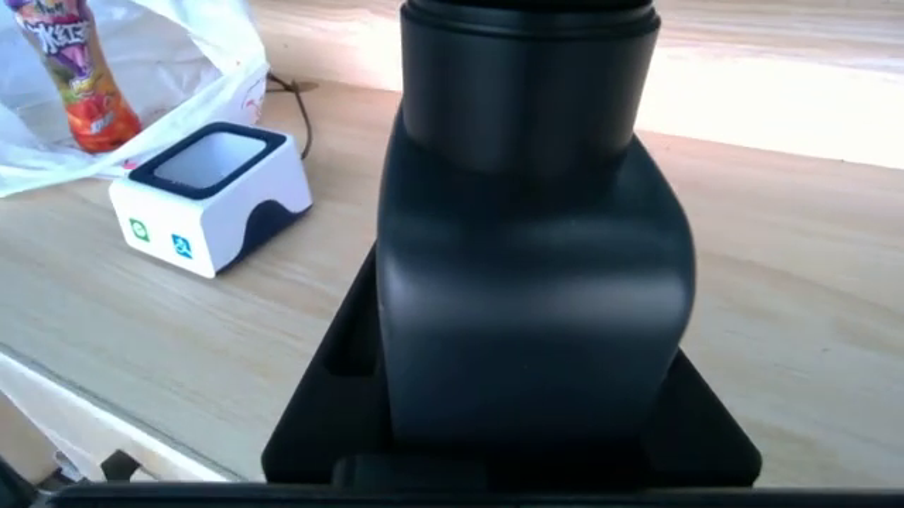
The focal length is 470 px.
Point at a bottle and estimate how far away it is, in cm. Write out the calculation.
Location: (54, 21)
Endpoints: (52, 78), (102, 53)
Size in the image = √((102 − 52)² + (78 − 53)²) = 56 px
Real size ≈ 5.5 cm
Depth = focal length × real size / size in the image = 470 × 5.5 / 56 = 46.2 cm
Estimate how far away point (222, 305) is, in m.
0.318
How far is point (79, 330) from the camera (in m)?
0.303
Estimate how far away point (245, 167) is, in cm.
33.6
